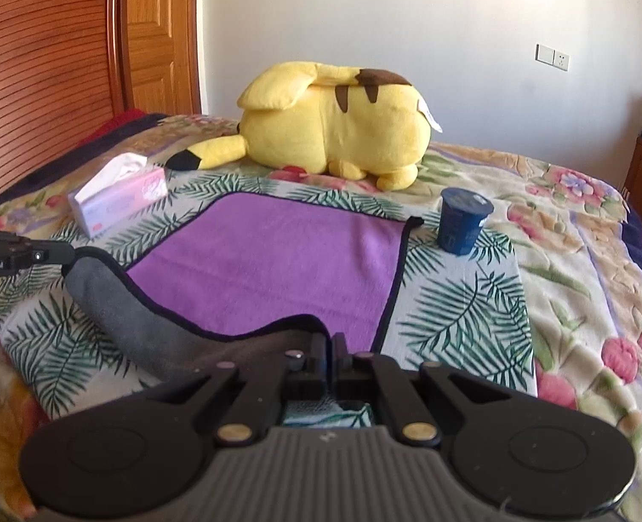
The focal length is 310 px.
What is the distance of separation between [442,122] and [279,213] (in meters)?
1.26

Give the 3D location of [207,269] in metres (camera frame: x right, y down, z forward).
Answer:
(-0.118, 0.008, 0.316)

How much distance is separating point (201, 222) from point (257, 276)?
0.14 m

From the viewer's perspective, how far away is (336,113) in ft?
1.72

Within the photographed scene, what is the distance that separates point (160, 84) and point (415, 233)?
1.63 m

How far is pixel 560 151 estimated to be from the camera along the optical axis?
111.7 cm

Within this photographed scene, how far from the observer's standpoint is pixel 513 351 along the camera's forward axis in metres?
0.24

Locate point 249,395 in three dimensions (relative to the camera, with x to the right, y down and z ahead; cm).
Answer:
(-1.7, 3.2, 6.9)

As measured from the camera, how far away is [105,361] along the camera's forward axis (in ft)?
0.71

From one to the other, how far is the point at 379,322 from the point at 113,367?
237 millimetres

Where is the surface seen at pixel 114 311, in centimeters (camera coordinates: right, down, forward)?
(-15.8, 3.8, 20.1)

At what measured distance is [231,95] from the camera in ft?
5.36

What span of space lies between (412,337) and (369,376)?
183 mm

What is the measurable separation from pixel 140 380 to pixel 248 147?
1.579ft

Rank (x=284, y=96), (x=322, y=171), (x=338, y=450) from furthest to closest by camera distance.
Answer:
(x=322, y=171) → (x=284, y=96) → (x=338, y=450)

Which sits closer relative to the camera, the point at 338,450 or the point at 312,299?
the point at 338,450

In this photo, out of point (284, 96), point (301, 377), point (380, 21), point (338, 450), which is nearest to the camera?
point (338, 450)

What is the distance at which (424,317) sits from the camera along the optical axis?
276mm

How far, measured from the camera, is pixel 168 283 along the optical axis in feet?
0.97

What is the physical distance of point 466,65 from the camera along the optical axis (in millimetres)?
1113

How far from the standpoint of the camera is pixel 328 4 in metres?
1.15

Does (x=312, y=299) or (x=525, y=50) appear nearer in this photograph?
(x=312, y=299)

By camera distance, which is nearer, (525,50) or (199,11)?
(525,50)
